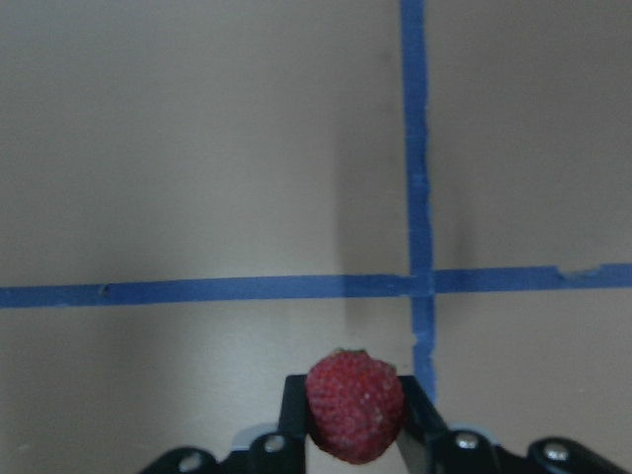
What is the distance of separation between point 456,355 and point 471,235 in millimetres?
51

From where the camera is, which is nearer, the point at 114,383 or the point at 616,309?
the point at 616,309

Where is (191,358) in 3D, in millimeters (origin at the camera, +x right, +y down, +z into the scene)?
(-56, 53, 202)

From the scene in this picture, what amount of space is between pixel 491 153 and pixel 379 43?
2.44 inches

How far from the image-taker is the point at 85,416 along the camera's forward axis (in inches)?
8.27

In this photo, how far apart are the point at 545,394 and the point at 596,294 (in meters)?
0.046

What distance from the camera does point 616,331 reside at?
185 millimetres

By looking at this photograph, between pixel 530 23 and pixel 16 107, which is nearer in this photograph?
pixel 530 23

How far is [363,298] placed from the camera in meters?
0.192

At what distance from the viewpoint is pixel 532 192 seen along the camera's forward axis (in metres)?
0.182

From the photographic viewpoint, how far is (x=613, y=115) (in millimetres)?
176

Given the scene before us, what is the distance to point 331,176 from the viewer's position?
188 millimetres

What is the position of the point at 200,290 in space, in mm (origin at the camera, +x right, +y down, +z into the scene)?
(-50, 23, 199)

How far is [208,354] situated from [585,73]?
19.1cm

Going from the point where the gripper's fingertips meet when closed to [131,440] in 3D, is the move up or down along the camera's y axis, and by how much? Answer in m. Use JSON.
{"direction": "down", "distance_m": 0.035}

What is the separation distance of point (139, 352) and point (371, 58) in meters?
0.160

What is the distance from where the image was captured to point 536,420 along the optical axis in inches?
7.52

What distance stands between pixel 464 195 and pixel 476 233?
1.6cm

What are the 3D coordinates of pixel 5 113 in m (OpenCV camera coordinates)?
(-0.136, -0.055, 0.199)

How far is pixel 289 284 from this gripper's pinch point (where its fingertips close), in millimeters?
57

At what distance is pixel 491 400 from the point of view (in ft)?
0.630

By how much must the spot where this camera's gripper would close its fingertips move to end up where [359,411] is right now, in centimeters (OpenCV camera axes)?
(0.0, -0.8, -2.8)

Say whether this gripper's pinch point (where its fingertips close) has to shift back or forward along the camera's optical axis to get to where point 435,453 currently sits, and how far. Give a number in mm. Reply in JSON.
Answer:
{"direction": "back", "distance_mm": 52}

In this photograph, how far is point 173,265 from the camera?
0.199 m

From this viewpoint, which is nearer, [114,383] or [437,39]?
[437,39]
